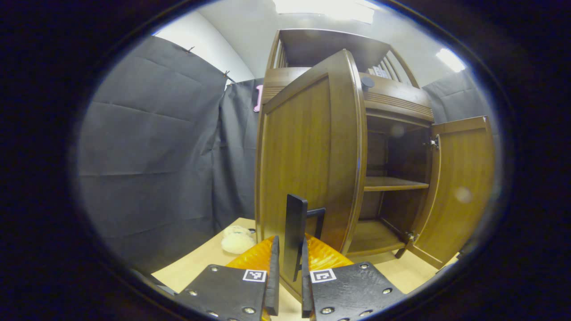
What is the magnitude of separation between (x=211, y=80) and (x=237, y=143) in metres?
0.941

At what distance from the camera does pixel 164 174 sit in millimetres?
785

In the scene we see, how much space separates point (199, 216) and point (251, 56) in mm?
3142

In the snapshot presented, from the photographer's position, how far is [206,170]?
1261 millimetres

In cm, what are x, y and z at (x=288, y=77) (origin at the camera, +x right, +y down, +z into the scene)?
(0.9, -27.4, 34.0)

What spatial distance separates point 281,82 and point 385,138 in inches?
23.60

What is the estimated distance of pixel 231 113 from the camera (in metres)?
1.544

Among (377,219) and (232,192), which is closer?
(377,219)

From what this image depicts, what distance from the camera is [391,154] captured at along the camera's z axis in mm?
556

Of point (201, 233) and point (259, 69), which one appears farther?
point (259, 69)

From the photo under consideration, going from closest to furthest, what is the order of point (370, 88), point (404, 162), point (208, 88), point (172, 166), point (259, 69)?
point (370, 88), point (404, 162), point (172, 166), point (208, 88), point (259, 69)

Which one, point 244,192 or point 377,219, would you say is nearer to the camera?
point 377,219

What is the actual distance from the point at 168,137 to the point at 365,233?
1.434 meters

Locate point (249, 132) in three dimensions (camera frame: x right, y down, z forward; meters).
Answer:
(-0.413, -0.386, 1.569)

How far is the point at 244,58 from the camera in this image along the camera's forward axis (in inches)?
82.56

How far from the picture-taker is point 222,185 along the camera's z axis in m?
1.444

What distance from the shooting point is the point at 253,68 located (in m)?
2.463

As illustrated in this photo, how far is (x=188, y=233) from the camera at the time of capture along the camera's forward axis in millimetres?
869

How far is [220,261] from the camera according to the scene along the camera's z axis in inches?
16.26

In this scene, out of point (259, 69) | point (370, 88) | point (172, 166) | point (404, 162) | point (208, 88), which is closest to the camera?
point (370, 88)

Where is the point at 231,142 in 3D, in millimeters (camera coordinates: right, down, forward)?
(-596, -246, 1501)

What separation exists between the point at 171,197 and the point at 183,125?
69.3 cm

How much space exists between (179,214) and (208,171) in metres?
0.588
